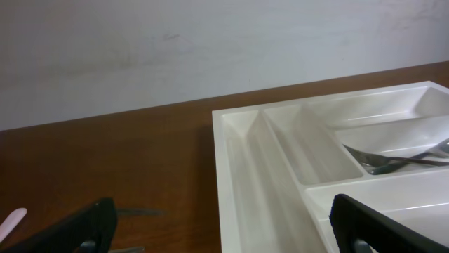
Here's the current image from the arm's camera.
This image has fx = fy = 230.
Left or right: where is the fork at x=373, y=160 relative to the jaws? Should be right.
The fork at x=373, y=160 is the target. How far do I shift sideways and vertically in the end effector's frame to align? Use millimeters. Move the gripper 223mm right and 122mm down.
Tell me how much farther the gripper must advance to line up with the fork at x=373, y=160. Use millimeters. Something like 212mm.
